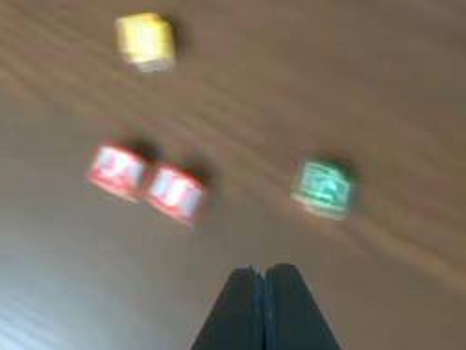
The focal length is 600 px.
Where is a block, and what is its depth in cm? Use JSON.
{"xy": [176, 193], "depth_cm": 44.6}
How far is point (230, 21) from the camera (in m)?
0.522
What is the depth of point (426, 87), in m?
0.509
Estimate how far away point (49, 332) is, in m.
0.446
